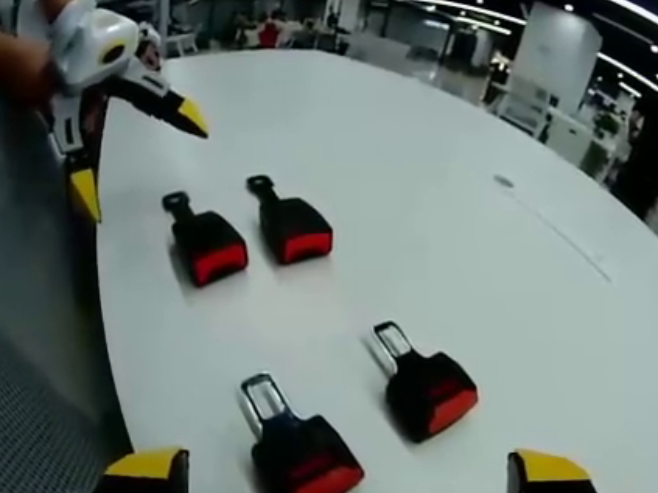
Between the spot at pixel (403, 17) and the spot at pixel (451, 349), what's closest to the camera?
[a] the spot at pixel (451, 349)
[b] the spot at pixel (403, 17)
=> a
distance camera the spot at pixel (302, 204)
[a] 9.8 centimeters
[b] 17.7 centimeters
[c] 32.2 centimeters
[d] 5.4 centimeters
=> c
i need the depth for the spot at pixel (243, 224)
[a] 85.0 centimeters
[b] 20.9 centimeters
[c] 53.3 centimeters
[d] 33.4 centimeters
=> d
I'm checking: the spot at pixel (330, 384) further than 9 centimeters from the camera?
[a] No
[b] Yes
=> b
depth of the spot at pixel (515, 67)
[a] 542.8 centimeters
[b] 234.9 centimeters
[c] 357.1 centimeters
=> c
